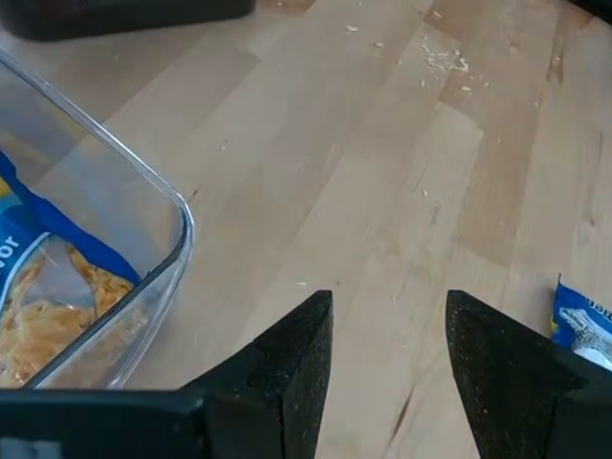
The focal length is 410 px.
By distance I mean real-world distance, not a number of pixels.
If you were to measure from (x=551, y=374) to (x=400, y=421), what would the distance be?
0.18 meters

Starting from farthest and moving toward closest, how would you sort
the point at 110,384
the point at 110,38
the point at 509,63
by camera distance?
the point at 509,63, the point at 110,38, the point at 110,384

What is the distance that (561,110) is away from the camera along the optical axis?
38.5cm

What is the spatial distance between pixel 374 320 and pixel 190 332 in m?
0.10

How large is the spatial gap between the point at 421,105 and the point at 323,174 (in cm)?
12.3

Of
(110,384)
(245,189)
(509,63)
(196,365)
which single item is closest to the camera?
(110,384)

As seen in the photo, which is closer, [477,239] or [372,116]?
[477,239]

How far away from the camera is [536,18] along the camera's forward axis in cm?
45.9

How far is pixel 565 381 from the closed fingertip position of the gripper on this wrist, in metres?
0.05

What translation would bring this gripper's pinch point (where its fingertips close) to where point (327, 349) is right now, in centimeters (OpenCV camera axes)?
(-1.7, 0.6, -1.7)

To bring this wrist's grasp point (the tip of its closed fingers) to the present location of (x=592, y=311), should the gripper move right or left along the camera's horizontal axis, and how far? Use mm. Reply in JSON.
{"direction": "right", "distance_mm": 169}

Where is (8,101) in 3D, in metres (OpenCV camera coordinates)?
(-0.177, -0.077, 0.265)

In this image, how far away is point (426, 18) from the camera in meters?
0.41

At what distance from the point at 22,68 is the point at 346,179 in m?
0.22

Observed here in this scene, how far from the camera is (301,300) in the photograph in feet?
0.80

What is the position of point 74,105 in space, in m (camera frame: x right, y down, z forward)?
(-0.143, -0.078, 0.273)

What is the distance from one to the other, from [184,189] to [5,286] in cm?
11.2

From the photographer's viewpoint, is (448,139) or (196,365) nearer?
(196,365)

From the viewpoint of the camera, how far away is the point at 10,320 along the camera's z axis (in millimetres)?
166

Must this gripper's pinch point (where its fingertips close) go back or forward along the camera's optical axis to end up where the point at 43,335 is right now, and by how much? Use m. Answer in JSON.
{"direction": "forward", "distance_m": 0.061}

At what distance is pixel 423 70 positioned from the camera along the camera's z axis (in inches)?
14.49

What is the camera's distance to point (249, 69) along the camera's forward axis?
32.3 cm

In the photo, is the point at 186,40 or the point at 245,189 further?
the point at 186,40

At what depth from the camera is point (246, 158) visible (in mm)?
282

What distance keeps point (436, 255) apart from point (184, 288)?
0.16 meters

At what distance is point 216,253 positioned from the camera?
0.806 ft

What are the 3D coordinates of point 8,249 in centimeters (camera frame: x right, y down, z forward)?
(-11.4, 0.8, 17.1)
